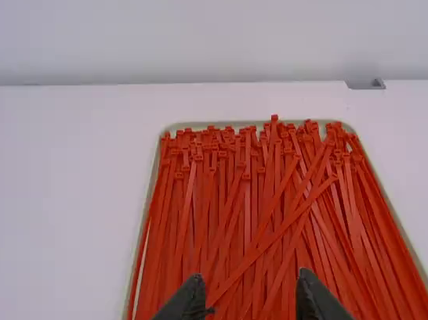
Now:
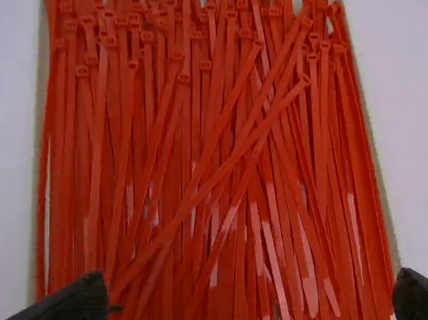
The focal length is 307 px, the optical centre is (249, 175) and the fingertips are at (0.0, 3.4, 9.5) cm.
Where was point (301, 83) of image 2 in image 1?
[331, 179]
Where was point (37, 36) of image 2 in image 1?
[153, 161]
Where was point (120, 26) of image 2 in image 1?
[205, 149]
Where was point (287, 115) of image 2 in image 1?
[322, 199]
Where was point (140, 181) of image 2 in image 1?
[213, 243]
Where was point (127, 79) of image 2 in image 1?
[208, 178]
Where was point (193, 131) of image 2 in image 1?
[252, 210]
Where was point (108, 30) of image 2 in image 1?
[198, 152]
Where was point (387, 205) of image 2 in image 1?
[418, 260]
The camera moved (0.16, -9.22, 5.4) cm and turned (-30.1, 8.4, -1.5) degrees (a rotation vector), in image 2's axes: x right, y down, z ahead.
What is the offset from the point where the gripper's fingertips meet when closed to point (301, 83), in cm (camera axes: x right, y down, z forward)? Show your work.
Same point in image 1: (331, 179)
Lens distortion: small
With the camera's turn undone = (331, 179) rotated by (30.1, -8.4, 1.5) degrees = (294, 7)
Parallax in y = 7 - 83 = -76 px
Pixels from centre = 7 - 175 = -168 px
Depth = (focal length * move down - pixels from centre * move ahead) / parallax = (307 * (-9.22) - (-168) * 5.4) / (-76) = (-2830.54 - (-907.2)) / (-76) = -1923.34 / (-76) = 25.3 cm
Right of the camera = (x - centre x) * depth / focal length = (301 - 249) * 25.3 / 307 = 4.3 cm
Down from the camera = (y - centre y) * depth / focal length = (83 - 175) * 25.3 / 307 = -7.6 cm
From the fingertips = (right, down, depth) - fingertips = (4.3, -7.6, 25.3) - (0.0, 3.4, 9.5) = (4.3, -11.0, 15.8) cm
Would closing now pinch that exact spot? no
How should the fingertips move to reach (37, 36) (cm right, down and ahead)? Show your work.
Same point in image 1: (153, 161)
Lens distortion: small
With the camera's turn undone = (153, 161) rotated by (30.1, -8.4, 1.5) degrees = (78, -35)
Parallax in y = -35 - 36 = -71 px
Pixels from centre = -35 - 175 = -210 px
Depth = (focal length * move down - pixels from centre * move ahead) / parallax = (307 * (-9.22) - (-210) * 5.4) / (-71) = (-2830.54 - (-1134)) / (-71) = -1696.54 / (-71) = 23.9 cm
Right of the camera: about -16.8 cm
Down from the camera: about -11.0 cm
From the fingertips = (right, down, depth) - fingertips = (-16.8, -11.0, 23.9) - (0.0, 3.4, 9.5) = (-16.8, -14.4, 14.4) cm
Would closing now pinch that exact spot? no
